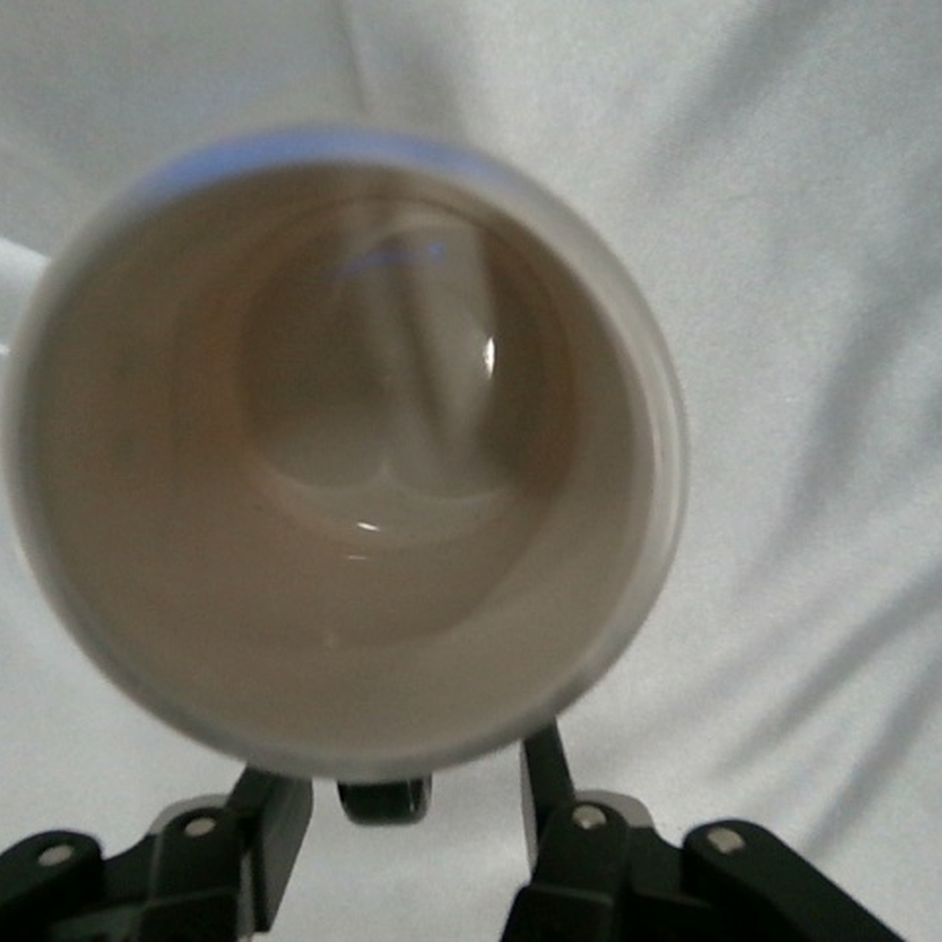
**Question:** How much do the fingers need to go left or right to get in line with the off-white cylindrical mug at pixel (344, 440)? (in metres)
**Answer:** left 0.018 metres

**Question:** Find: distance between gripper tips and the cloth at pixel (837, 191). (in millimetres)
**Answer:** 163 millimetres

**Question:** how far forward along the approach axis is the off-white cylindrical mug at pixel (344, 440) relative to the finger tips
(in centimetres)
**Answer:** 2.7 centimetres

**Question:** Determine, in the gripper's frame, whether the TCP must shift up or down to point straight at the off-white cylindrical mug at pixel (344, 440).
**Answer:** up

